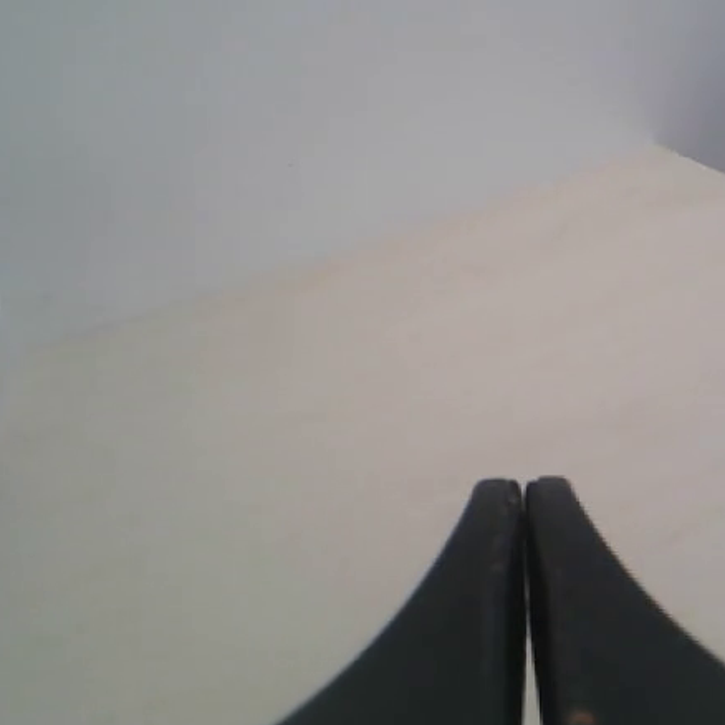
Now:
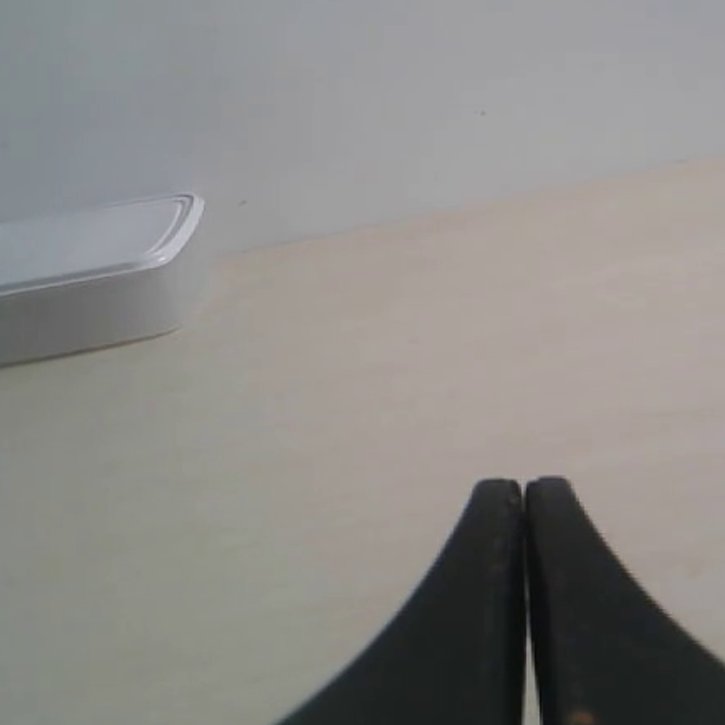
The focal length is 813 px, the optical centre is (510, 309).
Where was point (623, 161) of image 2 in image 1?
[441, 207]
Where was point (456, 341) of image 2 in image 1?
[284, 411]
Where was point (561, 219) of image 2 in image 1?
[386, 271]
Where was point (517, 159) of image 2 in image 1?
[335, 217]
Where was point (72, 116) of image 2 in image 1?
out of view
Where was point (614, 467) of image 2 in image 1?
[449, 514]
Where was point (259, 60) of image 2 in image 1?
[40, 147]
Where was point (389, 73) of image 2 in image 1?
[187, 146]
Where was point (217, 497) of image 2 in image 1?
[30, 621]
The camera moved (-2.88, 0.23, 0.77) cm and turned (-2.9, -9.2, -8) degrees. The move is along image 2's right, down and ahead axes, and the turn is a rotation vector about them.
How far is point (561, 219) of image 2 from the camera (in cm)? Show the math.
In image 1: (386, 271)
Lens distortion: small
Corrected for the turn = (386, 271) rotated by (2.9, 9.2, 8) degrees = (526, 223)
Parallax in x = 526 - 561 = -35 px
Pixels from centre = 526 - 510 = 16 px
Depth = (focal length * move right - pixels from centre * move ahead) / parallax = (813 * (-2.88) - 16 * 0.77) / (-35) = (-2341.44 - 12.32) / (-35) = -2353.76 / (-35) = 67.3 cm
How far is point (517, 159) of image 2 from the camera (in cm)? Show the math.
In image 1: (335, 217)
Lens distortion: small
Corrected for the turn = (335, 217) rotated by (2.9, 9.2, 8) degrees = (484, 163)
Parallax in x = 484 - 517 = -33 px
Pixels from centre = 484 - 510 = -26 px
Depth = (focal length * move right - pixels from centre * move ahead) / parallax = (813 * (-2.88) - (-26) * 0.77) / (-33) = (-2341.44 - (-20.02)) / (-33) = -2321.42 / (-33) = 70.3 cm
